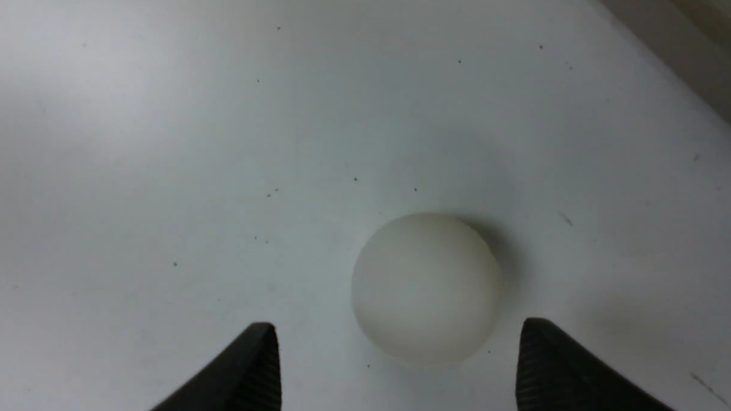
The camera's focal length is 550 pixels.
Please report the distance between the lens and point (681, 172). 163 millimetres
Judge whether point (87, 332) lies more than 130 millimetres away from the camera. yes
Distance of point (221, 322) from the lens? 163 millimetres
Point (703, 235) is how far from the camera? 165 millimetres
